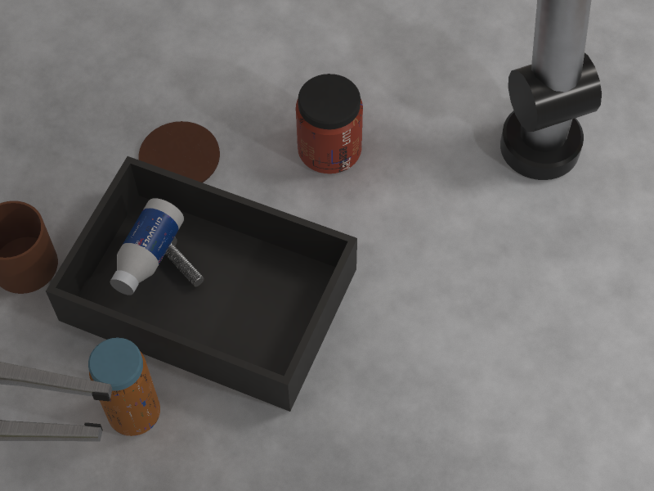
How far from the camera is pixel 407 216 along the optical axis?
1496 millimetres

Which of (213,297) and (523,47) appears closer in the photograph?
(213,297)

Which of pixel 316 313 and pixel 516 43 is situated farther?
pixel 516 43

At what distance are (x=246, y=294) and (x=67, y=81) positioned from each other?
409mm

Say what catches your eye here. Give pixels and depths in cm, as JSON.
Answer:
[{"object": "jar", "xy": [329, 123], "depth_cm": 143.5}, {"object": "bottle", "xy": [145, 245], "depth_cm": 138.4}]

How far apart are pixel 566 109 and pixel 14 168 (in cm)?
69.5

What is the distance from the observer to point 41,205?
150.8 centimetres

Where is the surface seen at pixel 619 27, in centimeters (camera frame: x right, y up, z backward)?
(40.0, 29.8, -164.6)

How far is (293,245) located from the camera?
1455 mm

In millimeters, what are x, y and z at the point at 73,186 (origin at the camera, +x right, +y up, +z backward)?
(-320, 74, -1522)

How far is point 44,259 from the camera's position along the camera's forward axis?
141.7cm

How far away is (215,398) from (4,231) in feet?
1.096

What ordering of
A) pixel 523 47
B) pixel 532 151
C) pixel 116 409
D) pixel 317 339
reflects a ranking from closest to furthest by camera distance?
pixel 116 409
pixel 317 339
pixel 532 151
pixel 523 47

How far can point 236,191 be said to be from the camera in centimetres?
151.7

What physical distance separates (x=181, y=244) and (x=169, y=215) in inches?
2.89

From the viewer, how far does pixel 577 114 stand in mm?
1433

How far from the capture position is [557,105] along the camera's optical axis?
4.613 ft

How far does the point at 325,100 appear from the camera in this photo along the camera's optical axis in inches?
57.10
